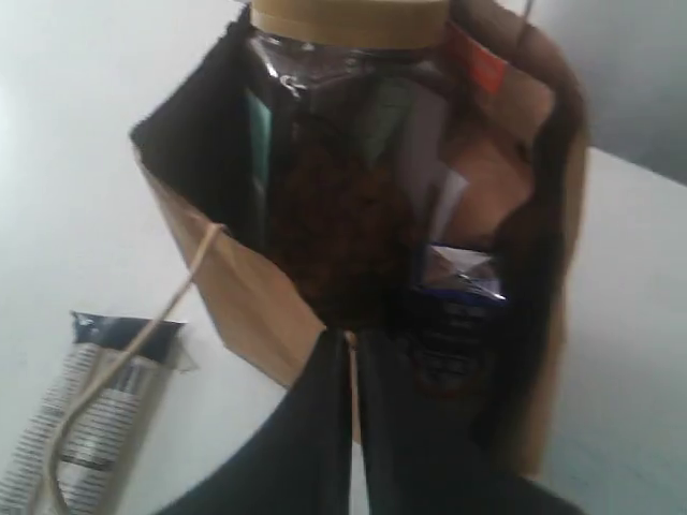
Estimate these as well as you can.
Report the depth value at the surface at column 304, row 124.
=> That's 24.2 cm.
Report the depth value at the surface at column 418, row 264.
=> That's 26.2 cm.
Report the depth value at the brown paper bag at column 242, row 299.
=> That's 26.5 cm.
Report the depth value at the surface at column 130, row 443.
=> That's 42.8 cm.
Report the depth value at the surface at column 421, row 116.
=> That's 27.9 cm.
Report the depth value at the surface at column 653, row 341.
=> That's 44.5 cm.
